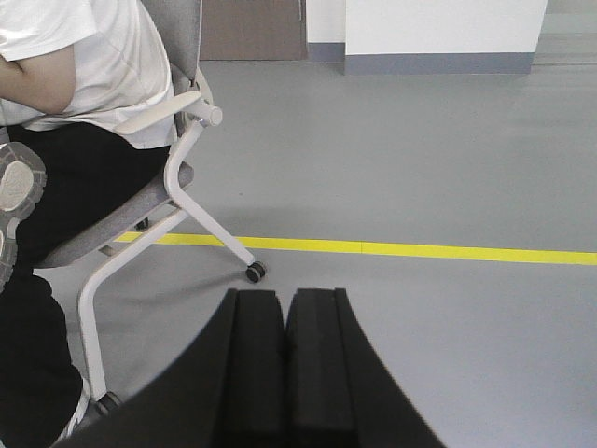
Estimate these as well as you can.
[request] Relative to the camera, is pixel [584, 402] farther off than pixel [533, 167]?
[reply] No.
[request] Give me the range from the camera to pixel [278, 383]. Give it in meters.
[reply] 0.09 m.
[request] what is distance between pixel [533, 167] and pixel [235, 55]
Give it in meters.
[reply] 1.90 m.
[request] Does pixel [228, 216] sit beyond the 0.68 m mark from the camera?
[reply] Yes.
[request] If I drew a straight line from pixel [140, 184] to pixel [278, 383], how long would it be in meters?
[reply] 0.90 m.
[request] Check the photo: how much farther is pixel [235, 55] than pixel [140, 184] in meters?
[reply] 1.98 m.
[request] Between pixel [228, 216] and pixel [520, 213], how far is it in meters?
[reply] 0.95 m.
